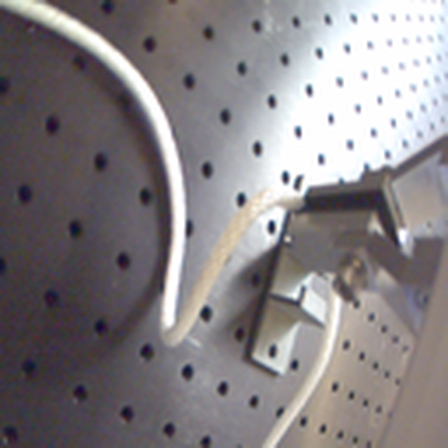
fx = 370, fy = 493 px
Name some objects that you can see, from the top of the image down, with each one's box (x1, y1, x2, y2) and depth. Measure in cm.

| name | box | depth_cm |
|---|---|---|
| white cable | [0, 0, 186, 332] | 14.7 |
| white cable | [161, 189, 301, 346] | 14.1 |
| grey metal bracket | [252, 245, 329, 374] | 18.9 |

